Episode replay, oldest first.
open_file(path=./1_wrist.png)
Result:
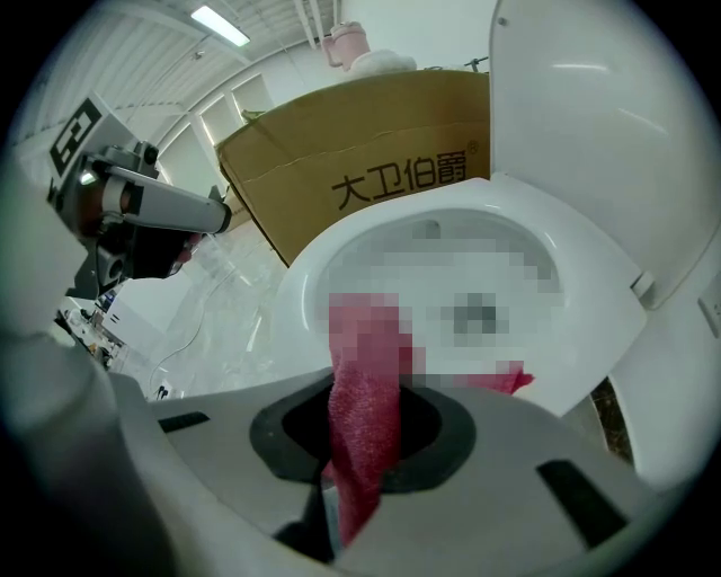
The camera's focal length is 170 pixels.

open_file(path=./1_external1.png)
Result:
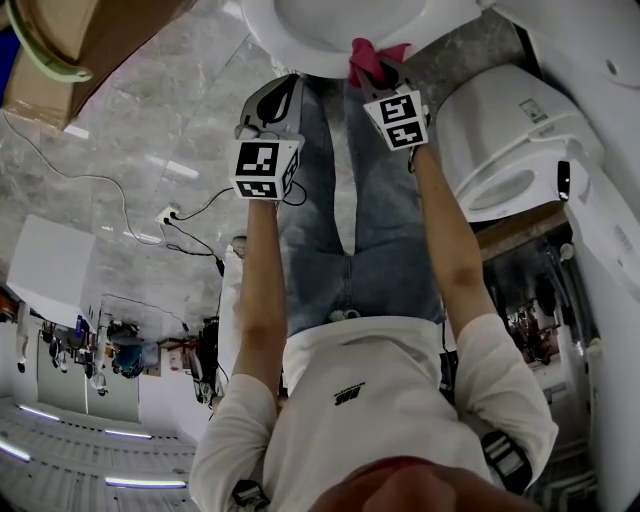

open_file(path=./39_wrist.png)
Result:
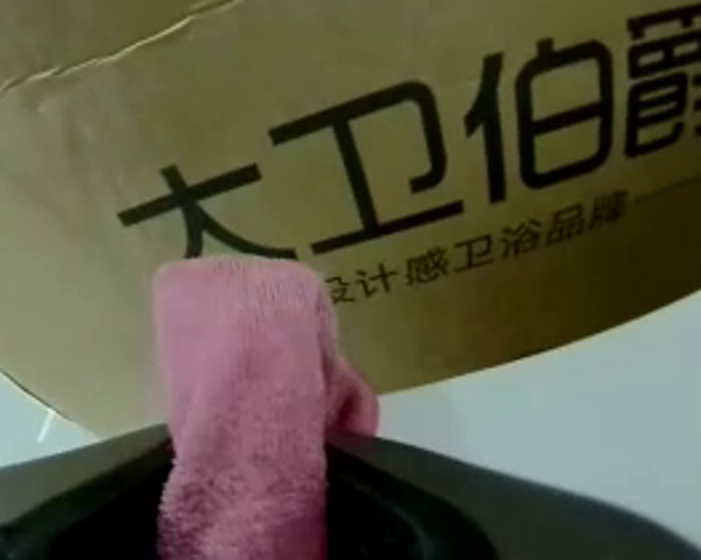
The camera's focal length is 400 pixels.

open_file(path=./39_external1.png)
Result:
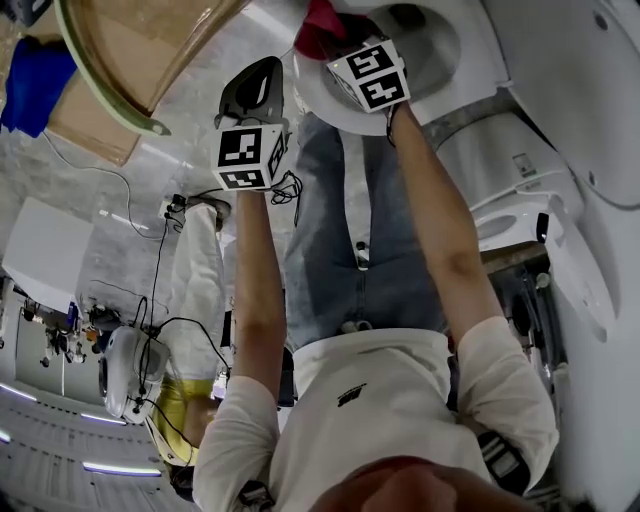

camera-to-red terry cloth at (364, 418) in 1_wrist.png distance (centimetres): 6
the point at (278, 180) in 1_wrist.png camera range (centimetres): 34
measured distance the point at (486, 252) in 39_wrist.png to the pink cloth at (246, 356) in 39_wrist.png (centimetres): 18
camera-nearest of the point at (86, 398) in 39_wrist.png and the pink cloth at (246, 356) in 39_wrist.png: pink cloth at (246, 356) in 39_wrist.png
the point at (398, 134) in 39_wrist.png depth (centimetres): 18
